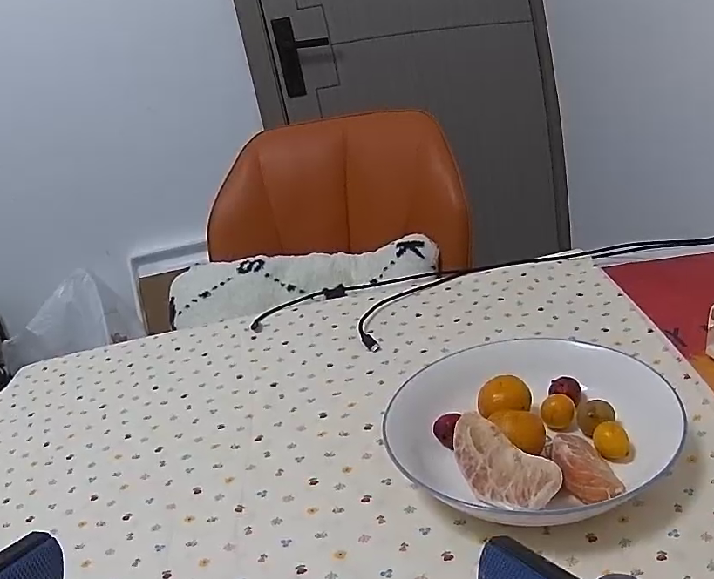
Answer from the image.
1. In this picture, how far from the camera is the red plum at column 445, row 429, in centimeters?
44.9 cm
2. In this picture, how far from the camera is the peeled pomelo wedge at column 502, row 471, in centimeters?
37.9 cm
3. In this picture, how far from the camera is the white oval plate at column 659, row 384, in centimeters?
42.6 cm
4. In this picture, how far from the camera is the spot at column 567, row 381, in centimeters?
46.8 cm
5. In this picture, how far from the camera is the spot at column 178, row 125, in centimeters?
184.4 cm
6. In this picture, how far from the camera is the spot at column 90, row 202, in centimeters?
188.4 cm
